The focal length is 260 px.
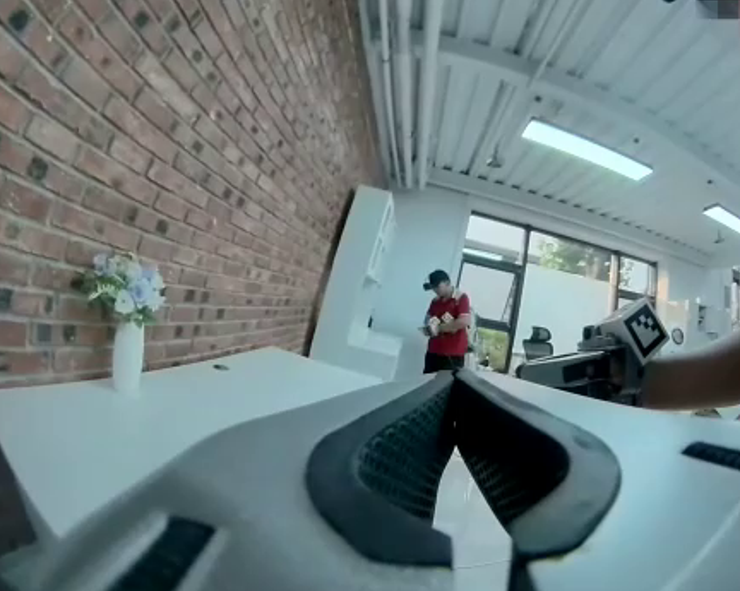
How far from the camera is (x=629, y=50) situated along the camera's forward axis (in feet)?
2.013

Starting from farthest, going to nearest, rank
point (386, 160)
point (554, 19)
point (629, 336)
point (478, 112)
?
1. point (386, 160)
2. point (478, 112)
3. point (554, 19)
4. point (629, 336)

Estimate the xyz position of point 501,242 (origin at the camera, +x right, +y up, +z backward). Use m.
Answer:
(1.727, 0.680, -3.093)

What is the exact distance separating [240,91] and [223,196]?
344 millimetres

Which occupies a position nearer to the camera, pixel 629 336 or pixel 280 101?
pixel 629 336

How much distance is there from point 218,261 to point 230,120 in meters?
0.473

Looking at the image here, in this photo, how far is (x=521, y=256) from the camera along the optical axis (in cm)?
304.4

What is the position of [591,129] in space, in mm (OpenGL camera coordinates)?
(1862, 1411, -1395)

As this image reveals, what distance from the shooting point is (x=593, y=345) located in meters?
0.258

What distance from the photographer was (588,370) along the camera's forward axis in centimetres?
22.7

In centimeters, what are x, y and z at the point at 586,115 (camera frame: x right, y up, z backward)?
(171.1, 145.0, -129.5)

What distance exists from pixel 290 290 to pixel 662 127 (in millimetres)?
2953

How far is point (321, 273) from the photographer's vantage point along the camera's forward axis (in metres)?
1.931

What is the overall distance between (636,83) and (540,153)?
4.008ft

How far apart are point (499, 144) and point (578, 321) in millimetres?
2731

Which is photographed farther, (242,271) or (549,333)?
(549,333)

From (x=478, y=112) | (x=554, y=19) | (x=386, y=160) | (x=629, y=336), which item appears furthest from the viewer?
(x=386, y=160)

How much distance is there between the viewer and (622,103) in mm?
957

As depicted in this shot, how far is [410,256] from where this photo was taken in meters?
3.102

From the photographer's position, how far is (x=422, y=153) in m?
2.237

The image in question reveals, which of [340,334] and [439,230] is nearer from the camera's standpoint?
[340,334]

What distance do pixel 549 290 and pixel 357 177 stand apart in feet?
9.498

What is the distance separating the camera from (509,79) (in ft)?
3.882
